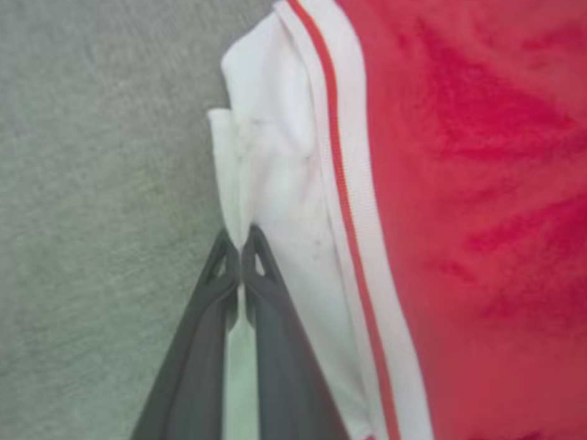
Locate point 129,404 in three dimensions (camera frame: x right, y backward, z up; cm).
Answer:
(-5.7, -10.0, -6.5)

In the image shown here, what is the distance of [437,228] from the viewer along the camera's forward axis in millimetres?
114

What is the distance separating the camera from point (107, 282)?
96 millimetres

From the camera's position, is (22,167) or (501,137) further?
(501,137)

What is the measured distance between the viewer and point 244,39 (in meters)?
0.104

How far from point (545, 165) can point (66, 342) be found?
18.2 centimetres

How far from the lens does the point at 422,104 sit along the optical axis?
116 mm

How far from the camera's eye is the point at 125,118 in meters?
0.097

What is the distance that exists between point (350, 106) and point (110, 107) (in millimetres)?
82

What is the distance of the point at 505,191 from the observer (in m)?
0.119

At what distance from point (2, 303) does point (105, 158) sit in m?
0.060

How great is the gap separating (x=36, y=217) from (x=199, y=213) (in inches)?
2.14

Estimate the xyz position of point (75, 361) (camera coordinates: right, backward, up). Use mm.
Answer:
(-74, -95, -48)

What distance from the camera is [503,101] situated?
11.9 cm

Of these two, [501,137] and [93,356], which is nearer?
[93,356]

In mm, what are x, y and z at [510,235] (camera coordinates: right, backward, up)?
(77, -118, -6)

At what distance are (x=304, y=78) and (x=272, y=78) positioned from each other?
1.1 centimetres

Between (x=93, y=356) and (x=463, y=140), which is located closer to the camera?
(x=93, y=356)

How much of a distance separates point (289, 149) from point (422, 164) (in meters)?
0.048

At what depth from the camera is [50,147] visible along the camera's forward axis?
0.092 m

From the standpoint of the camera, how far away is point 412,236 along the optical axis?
111 millimetres
